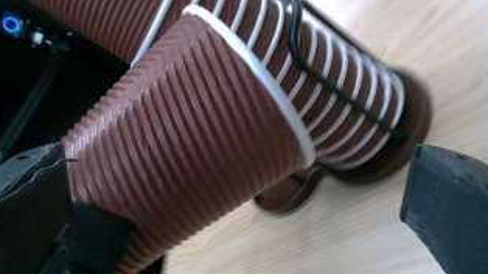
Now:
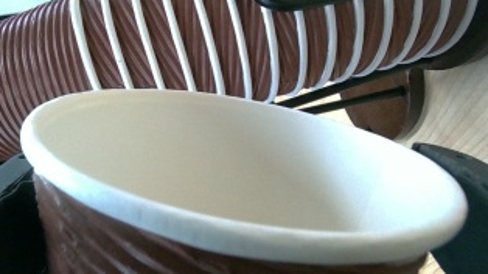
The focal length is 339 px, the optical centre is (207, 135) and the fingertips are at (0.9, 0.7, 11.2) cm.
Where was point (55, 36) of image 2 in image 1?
out of view
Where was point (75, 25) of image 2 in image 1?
out of view
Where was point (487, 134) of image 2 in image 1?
[335, 233]
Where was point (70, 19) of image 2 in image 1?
out of view
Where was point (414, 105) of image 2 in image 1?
[301, 195]
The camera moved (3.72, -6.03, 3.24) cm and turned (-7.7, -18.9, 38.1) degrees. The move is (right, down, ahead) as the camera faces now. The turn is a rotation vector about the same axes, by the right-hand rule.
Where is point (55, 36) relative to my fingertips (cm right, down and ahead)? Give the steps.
Match in image 1: out of view, so can't triangulate
Estimated depth: about 15.1 cm
Right of the camera = (x - centre x) * depth / focal length = (55 - 207) * 15.1 / 339 = -6.8 cm
Down from the camera = (y - centre y) * depth / focal length = (36 - 135) * 15.1 / 339 = -4.4 cm
Offset = (right, down, depth) - fingertips = (-6.8, -4.4, 15.1) - (0.9, 0.7, 11.2) = (-7.7, -5.1, 3.9) cm
Between the fingers? no
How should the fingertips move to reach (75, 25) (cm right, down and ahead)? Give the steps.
Match in image 1: out of view, so can't triangulate
Estimated depth: about 14.9 cm
Right of the camera = (x - centre x) * depth / focal length = (75 - 207) * 14.9 / 339 = -5.8 cm
Down from the camera = (y - centre y) * depth / focal length = (25 - 135) * 14.9 / 339 = -4.8 cm
Offset = (right, down, depth) - fingertips = (-5.8, -4.8, 14.9) - (0.9, 0.7, 11.2) = (-6.7, -5.5, 3.7) cm
Between the fingers? no
